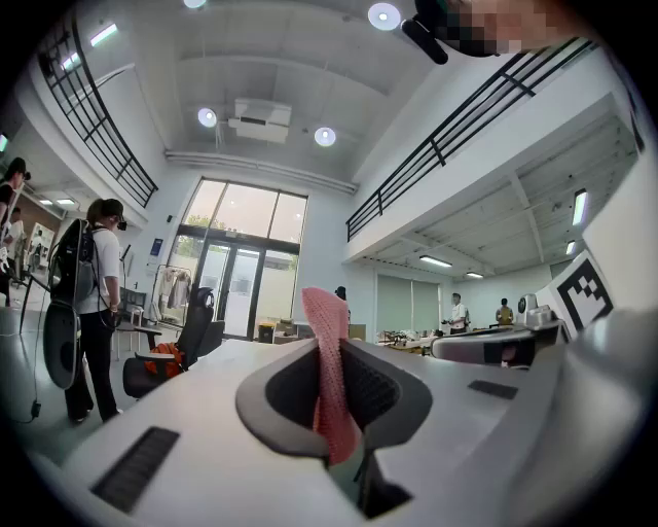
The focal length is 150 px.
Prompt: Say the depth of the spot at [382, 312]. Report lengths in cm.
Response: 415 centimetres.

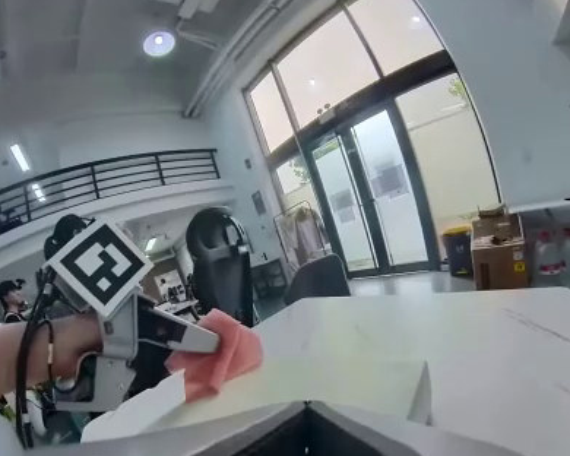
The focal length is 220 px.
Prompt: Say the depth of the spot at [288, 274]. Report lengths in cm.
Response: 400 centimetres.

